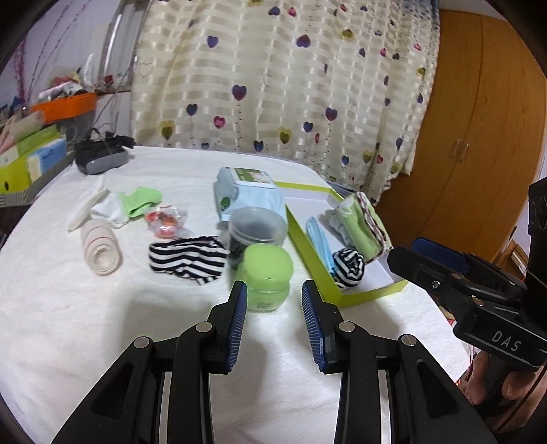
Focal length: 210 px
(1) Which lies at a shorter distance from the camera: the green lid near x=266, y=265 or the wipes pack? Answer in a sentence.
Solution: Between the green lid near x=266, y=265 and the wipes pack, the lens is nearest to the green lid.
(2) Please work out how wide the green lid near x=266, y=265 is. Answer in a sentence.
Solution: The width across the green lid near x=266, y=265 works out to 0.050 m.
